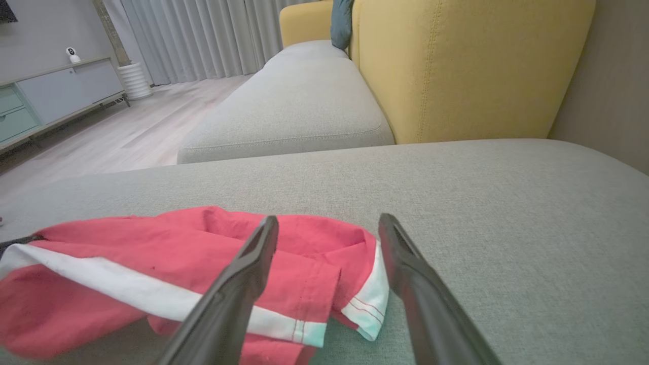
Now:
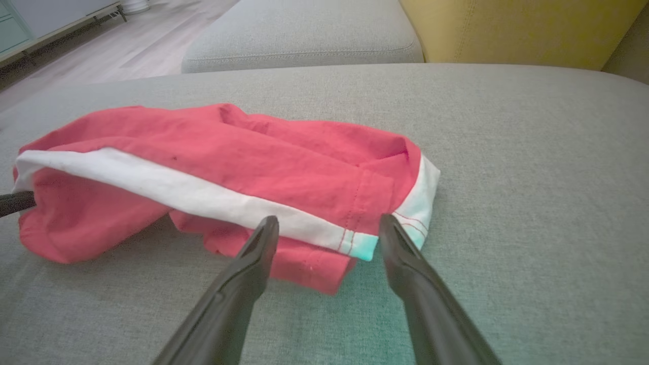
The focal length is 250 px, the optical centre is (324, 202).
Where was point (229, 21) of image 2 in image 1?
[222, 113]
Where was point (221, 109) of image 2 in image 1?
[206, 211]
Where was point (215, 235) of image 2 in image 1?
hidden
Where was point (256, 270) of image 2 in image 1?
on the gripper
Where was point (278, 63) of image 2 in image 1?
[265, 148]
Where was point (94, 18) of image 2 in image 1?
[100, 105]
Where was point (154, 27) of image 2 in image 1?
[156, 111]
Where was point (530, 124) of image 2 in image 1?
[479, 201]
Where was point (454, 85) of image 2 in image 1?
[413, 168]
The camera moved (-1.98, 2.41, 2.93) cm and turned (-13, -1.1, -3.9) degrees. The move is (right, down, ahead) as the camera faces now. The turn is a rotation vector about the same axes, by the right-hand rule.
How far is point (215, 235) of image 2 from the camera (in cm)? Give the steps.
Match in image 1: hidden, so can't triangulate
Depth ≈ 14.3 cm
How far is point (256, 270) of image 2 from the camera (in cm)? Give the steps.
Match in image 1: it moves with the camera, so can't triangulate
Depth ≈ 8.2 cm
